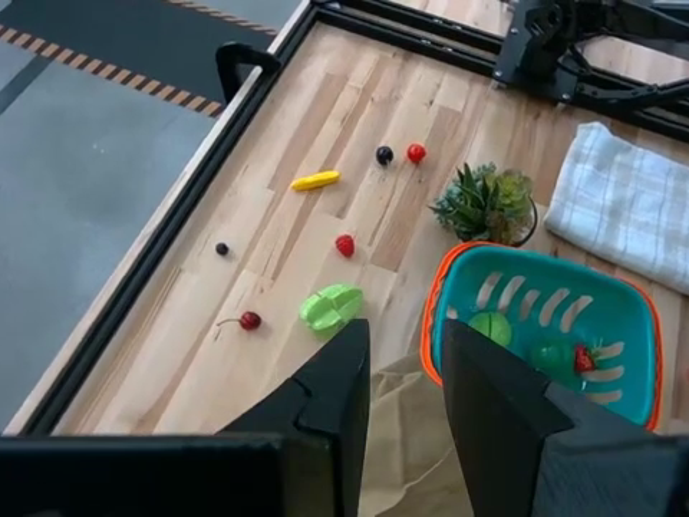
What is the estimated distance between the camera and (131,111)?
1.817 m

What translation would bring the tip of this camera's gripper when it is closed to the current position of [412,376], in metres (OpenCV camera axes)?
(0.062, 0.116, 0.419)

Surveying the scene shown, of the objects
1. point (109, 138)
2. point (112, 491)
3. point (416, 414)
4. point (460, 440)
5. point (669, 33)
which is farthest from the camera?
point (109, 138)

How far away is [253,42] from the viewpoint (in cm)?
199.2

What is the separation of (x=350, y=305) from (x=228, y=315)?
147 millimetres

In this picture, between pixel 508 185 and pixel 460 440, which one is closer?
pixel 460 440

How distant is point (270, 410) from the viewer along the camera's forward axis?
0.212 feet

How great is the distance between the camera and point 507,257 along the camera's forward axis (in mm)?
492

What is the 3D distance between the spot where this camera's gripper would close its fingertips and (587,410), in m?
0.049

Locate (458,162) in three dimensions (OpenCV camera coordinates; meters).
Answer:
(0.165, -0.137, 0.663)

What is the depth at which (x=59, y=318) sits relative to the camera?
4.814 ft

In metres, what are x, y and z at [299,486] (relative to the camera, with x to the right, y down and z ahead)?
(-0.004, 0.019, 0.039)

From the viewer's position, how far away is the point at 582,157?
0.638 m

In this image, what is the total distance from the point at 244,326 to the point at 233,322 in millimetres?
17

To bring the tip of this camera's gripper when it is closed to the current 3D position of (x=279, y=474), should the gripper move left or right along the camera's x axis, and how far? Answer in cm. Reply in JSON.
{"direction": "left", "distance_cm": 2.1}

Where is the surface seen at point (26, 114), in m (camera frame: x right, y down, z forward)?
(-1.188, -0.540, 1.798)

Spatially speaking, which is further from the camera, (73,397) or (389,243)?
(389,243)

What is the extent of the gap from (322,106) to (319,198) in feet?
0.531

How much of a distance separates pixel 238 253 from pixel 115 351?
17.7 centimetres

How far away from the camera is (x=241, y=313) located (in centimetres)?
56.0

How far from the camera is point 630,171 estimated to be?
2.083 ft

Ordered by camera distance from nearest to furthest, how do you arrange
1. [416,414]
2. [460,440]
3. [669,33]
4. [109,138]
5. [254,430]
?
1. [254,430]
2. [460,440]
3. [416,414]
4. [669,33]
5. [109,138]

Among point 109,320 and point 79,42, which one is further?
point 79,42

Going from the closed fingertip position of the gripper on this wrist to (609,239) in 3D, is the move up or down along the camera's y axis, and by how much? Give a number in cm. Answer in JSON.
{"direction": "up", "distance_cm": 4.5}

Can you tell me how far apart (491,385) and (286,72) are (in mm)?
733

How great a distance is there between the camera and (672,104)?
0.698 meters

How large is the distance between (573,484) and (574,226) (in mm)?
607
